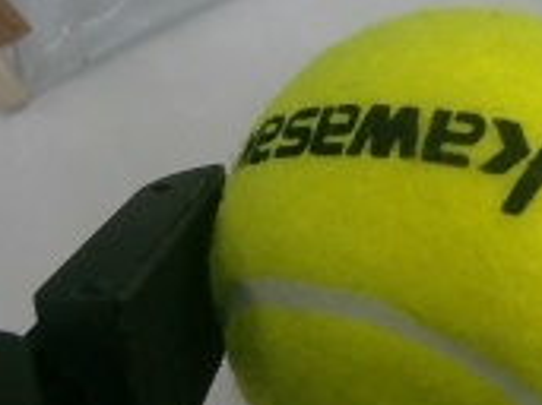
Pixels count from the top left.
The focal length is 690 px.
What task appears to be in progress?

Grasping or moving a ball

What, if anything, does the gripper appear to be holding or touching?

A yellow tennis ball

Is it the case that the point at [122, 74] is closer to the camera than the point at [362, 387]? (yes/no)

No

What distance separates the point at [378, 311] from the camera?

67 mm

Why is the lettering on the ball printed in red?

The lettering on the ball is black, not red.

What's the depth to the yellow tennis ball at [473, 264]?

63 mm

